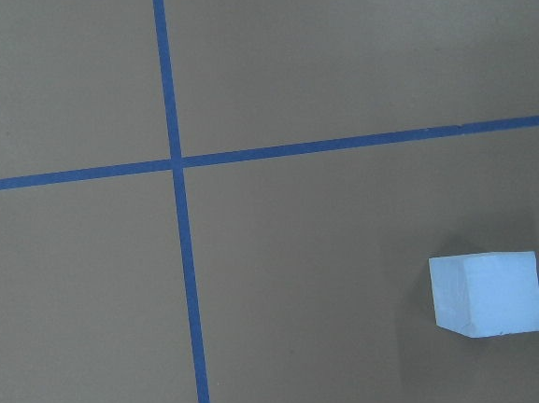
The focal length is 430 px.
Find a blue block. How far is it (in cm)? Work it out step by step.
Pixel: (486, 293)
Edge pixels: (482, 254), (489, 335)
Apparent size = √((489 - 482)² + (335 - 254)²) = 81 px
Actual size ≈ 6.1 cm
Depth = focal length × actual size / apparent size = 430 × 6.1 / 81 = 32.4 cm
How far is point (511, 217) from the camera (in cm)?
40.1
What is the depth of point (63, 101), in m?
0.402
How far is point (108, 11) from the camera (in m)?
0.408
